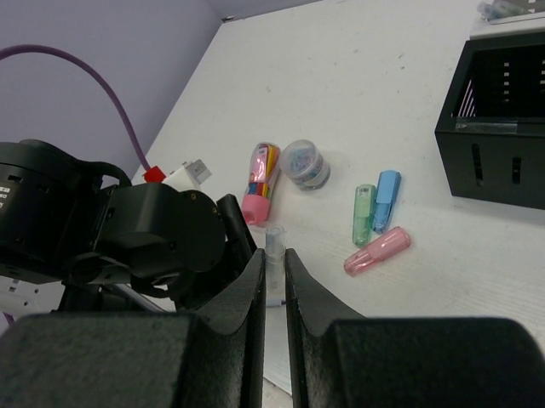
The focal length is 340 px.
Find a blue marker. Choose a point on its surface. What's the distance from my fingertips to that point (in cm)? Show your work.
Where the fingertips would meet: at (276, 249), depth ~ 14.9 cm
Blue marker: at (387, 200), depth ~ 42.0 cm
Forward = object depth - fingertip depth = 42.0 - 14.9 = 27.1 cm
Right of the fingertips ~ 13.6 cm
Down from the fingertips ~ -2.9 cm
Straight-line distance = sqrt(forward**2 + right**2 + down**2) = sqrt(27.1**2 + 13.6**2 + (-2.9)**2) = 30.5 cm
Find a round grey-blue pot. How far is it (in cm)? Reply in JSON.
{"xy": [305, 163], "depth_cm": 46.8}
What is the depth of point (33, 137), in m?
0.676
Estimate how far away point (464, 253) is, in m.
0.360
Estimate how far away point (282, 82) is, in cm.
66.0
